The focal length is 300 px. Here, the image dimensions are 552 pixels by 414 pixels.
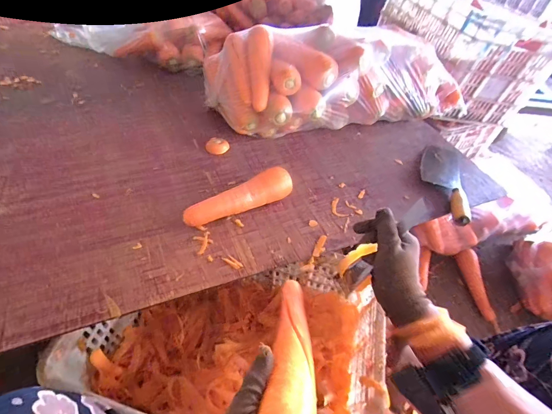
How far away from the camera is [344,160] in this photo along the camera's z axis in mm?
713

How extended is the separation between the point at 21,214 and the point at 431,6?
109.7 cm

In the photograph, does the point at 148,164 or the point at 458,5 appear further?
the point at 458,5

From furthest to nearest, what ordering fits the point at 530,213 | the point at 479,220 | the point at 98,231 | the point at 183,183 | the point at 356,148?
1. the point at 530,213
2. the point at 479,220
3. the point at 356,148
4. the point at 183,183
5. the point at 98,231

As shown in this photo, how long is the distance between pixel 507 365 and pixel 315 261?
1.095ft

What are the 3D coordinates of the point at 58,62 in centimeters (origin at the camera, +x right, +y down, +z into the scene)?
(-62.4, -41.4, 87.4)

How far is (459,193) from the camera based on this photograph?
2.070ft

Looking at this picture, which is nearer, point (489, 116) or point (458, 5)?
point (458, 5)

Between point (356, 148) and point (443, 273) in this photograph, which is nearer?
point (356, 148)

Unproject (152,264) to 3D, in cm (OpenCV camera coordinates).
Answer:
(-19.7, 9.2, 48.4)

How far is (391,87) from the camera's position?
2.211 ft

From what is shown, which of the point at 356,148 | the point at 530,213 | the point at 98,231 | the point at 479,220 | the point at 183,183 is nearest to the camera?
the point at 98,231

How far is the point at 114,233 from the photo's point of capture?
0.51 meters

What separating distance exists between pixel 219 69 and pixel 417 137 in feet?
1.71

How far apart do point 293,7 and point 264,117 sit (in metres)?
0.56

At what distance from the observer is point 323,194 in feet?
2.06

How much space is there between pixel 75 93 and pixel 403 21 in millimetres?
1002

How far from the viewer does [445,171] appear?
2.277 ft

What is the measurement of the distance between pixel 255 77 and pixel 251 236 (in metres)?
0.33

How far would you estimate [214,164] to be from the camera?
65.1 cm

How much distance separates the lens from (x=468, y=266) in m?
0.91

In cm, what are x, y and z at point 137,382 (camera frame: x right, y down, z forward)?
(-27.0, 34.2, 59.3)

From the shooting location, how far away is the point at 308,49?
0.63m
